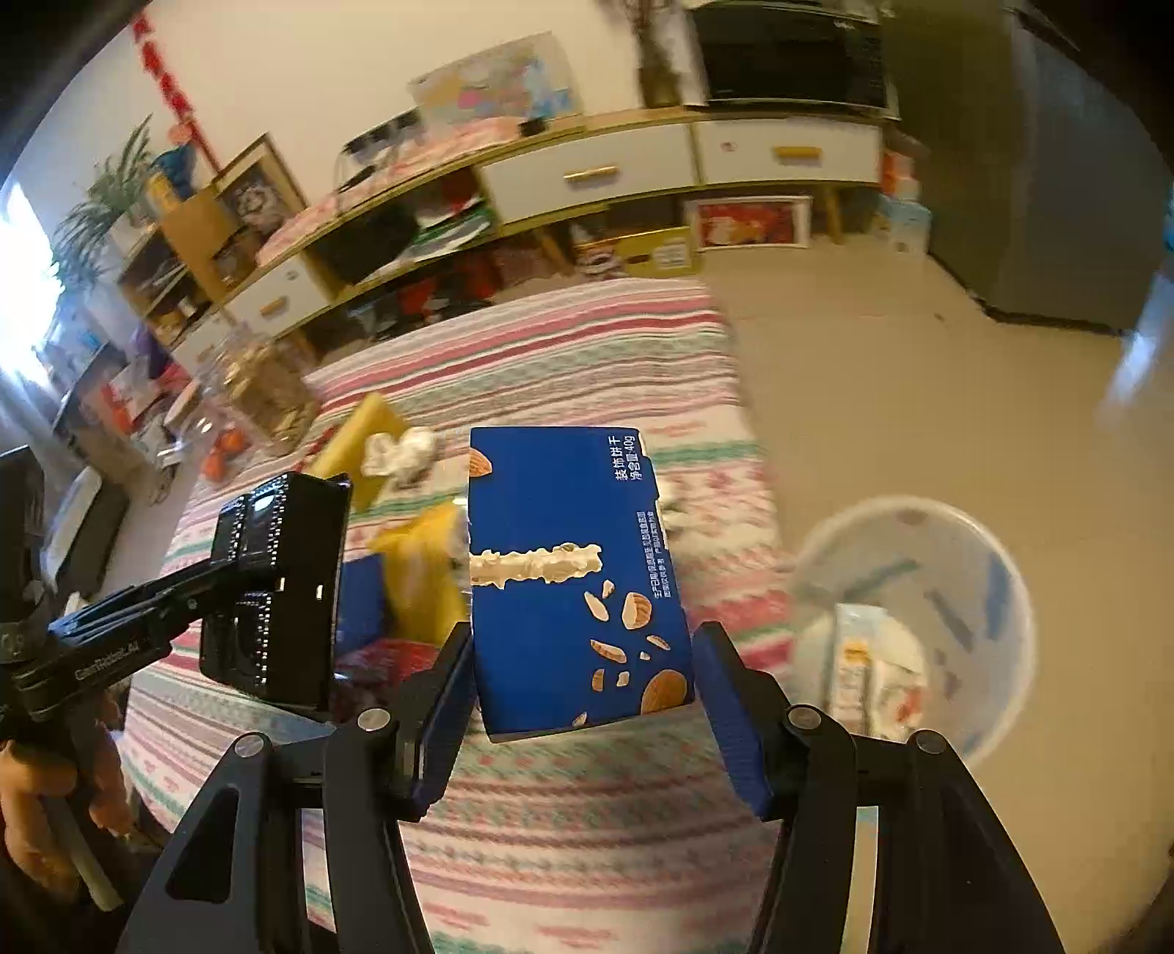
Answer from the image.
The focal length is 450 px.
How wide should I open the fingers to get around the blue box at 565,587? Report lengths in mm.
56 millimetres
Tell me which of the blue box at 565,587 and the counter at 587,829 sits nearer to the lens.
the blue box
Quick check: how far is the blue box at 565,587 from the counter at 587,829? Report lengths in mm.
152 millimetres
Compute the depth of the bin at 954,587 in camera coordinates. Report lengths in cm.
25.8 centimetres
